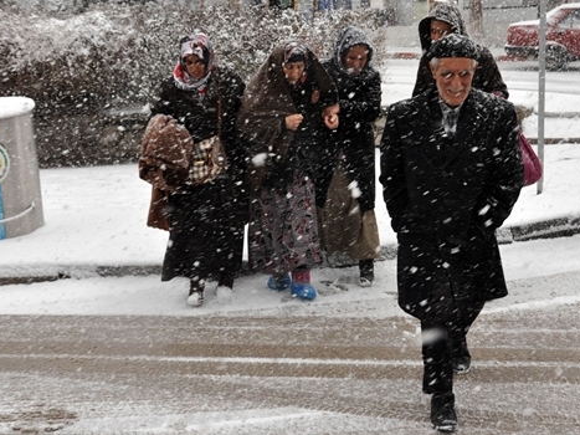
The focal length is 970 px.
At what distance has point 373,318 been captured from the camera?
6457mm

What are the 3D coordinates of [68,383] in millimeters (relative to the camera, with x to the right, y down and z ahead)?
(-1234, 927, 5487)

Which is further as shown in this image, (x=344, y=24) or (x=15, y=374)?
(x=344, y=24)

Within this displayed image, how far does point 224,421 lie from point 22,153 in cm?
429

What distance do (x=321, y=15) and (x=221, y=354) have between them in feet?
25.7

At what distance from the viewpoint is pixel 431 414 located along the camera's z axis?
4695mm

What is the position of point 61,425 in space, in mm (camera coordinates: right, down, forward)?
(-1136, 1036, 4887)

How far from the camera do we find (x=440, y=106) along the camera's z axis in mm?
4561

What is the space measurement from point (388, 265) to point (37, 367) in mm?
3016

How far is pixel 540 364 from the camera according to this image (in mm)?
5489

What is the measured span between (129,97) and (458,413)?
747cm

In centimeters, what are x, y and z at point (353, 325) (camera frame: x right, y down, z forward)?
(41, 70, 634)

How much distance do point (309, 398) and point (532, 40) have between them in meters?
17.6

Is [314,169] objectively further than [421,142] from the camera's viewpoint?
Yes

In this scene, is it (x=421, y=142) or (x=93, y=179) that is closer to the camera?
(x=421, y=142)

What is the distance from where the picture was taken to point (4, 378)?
5.60 meters

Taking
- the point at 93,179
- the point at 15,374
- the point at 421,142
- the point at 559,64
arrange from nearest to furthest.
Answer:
1. the point at 421,142
2. the point at 15,374
3. the point at 93,179
4. the point at 559,64

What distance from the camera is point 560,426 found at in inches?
183

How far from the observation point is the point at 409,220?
4.60 meters

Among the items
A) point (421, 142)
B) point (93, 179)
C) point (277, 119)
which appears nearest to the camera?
point (421, 142)

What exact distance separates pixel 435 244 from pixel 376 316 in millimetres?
2013

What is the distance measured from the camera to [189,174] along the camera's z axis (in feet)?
21.9

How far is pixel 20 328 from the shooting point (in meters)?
6.53
